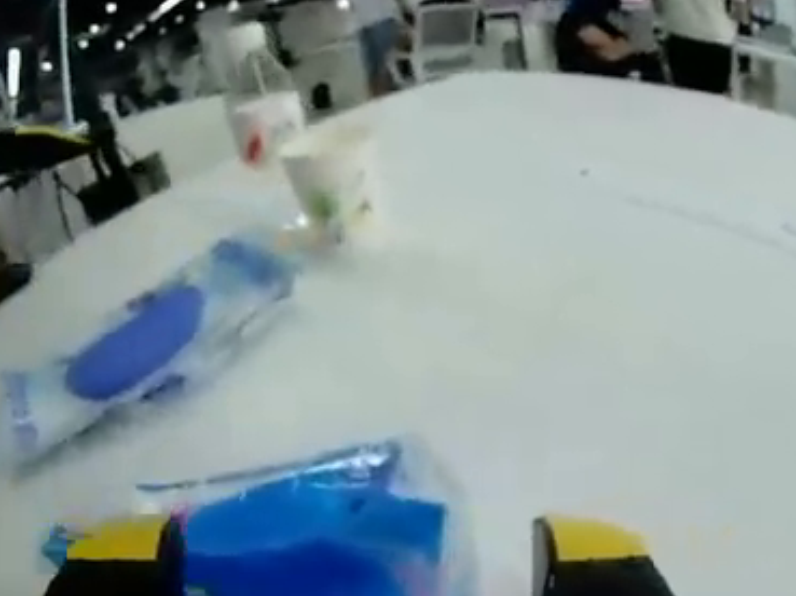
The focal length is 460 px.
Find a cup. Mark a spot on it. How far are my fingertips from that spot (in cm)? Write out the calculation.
Where the fingertips would meet: at (389, 511), depth ~ 12.8 cm
Cup: at (331, 158), depth ~ 27.0 cm
Ahead = object depth - fingertip depth = 27.0 - 12.8 = 14.2 cm
Right of the fingertips ~ -2.4 cm
Down from the fingertips ~ -15.7 cm
Total distance = sqrt(ahead**2 + right**2 + down**2) = sqrt(14.2**2 + (-2.4)**2 + (-15.7)**2) = 21.3 cm
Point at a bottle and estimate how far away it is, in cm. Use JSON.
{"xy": [264, 100], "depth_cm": 31.0}
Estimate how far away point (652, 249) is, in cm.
24.5
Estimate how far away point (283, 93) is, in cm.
32.0
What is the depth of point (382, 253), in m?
0.31
